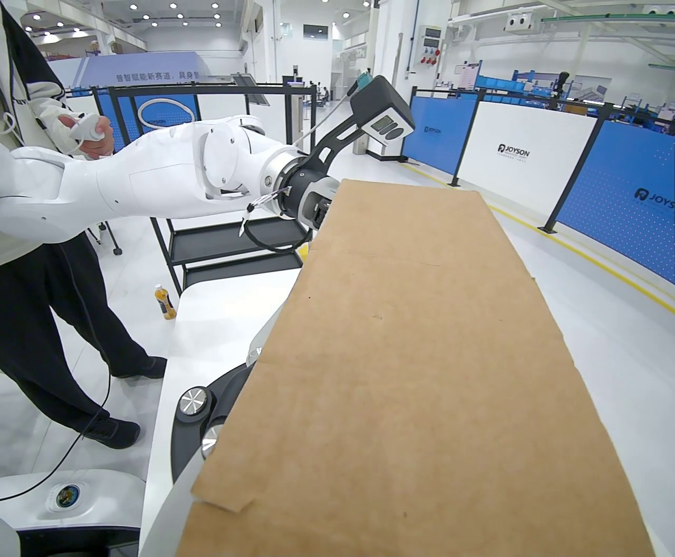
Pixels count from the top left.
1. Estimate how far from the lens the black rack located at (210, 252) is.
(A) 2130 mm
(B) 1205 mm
(B)
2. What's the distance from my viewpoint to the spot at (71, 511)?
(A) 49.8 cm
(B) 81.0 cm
(A)
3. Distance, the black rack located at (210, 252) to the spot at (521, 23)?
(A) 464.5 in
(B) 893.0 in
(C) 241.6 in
(C)
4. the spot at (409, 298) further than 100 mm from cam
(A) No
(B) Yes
(A)
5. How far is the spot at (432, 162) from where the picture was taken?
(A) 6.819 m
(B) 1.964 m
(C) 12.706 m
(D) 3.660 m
(D)
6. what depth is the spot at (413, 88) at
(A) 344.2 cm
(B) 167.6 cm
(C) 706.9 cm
(A)
